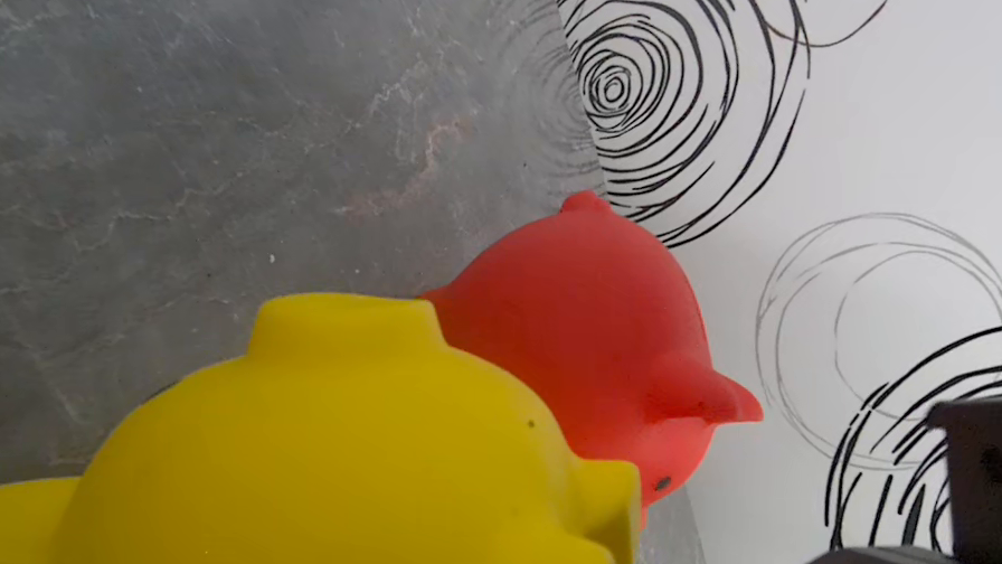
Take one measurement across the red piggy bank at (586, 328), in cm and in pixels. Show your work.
True size ~ 10.4 cm
Opposite edges: (506, 236), (700, 460)
Size in the image = sqrt((700 - 506)**2 + (460 - 236)**2) = 296 px
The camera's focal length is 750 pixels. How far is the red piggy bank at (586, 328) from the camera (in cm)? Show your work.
Distance = focal length * true size / size in the image = 750 * 10.4 / 296 = 26.4 cm
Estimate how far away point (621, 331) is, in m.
0.259
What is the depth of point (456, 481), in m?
0.104
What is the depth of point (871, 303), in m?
0.630
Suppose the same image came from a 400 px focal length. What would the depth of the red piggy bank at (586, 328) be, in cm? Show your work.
Distance = focal length * true size / size in the image = 400 * 10.4 / 296 = 14.1 cm
